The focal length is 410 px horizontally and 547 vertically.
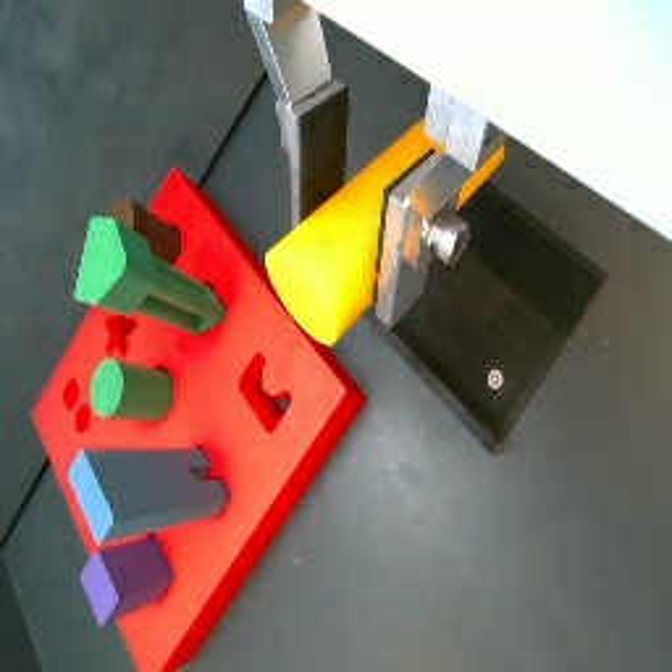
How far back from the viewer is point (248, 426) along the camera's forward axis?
30.4cm

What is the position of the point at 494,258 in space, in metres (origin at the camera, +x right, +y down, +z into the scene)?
(0.118, -0.043, 0.291)

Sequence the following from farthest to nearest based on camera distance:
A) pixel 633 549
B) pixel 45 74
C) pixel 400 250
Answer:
pixel 45 74 → pixel 633 549 → pixel 400 250

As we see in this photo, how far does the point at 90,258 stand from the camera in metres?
0.244

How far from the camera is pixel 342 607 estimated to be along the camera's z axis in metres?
0.310

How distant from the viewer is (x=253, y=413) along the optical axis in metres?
0.304

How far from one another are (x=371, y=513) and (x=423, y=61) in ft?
0.894

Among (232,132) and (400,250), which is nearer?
(400,250)

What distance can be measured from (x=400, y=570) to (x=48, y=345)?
1.234 ft

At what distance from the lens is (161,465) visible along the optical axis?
26.8 centimetres

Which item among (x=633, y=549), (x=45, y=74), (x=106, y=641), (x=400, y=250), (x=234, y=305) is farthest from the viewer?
(x=106, y=641)

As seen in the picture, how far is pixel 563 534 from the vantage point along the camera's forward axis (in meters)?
0.264

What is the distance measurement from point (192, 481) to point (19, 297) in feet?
0.838

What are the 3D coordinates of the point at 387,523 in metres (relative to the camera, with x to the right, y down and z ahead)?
(0.044, 0.104, 0.307)

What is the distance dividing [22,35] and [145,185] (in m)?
0.125

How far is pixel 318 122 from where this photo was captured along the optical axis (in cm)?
13.9

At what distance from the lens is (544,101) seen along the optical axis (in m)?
0.065

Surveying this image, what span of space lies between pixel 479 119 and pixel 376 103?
0.953ft

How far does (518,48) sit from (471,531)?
26.8 cm

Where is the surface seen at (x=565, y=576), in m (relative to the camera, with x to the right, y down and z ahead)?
(0.152, 0.114, 0.261)

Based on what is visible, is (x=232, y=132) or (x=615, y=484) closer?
(x=615, y=484)

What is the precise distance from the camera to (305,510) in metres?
0.332

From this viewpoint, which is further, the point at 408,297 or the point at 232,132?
the point at 232,132
